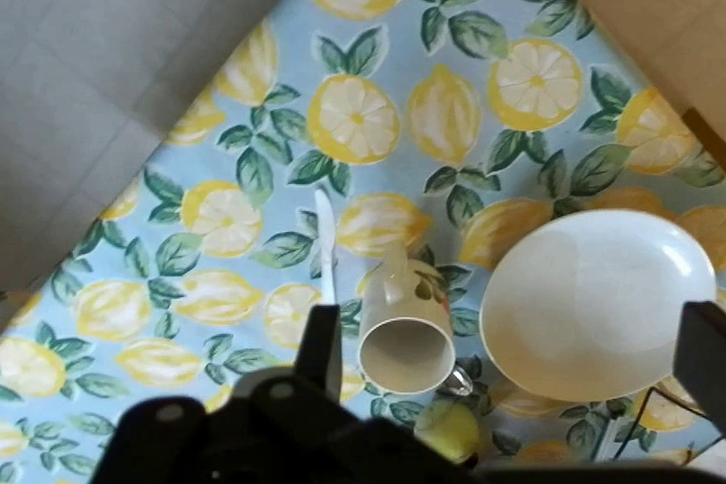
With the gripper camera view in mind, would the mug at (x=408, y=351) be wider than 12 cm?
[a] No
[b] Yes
[a] No
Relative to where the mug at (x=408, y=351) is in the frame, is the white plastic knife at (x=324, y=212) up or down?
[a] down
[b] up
[b] up
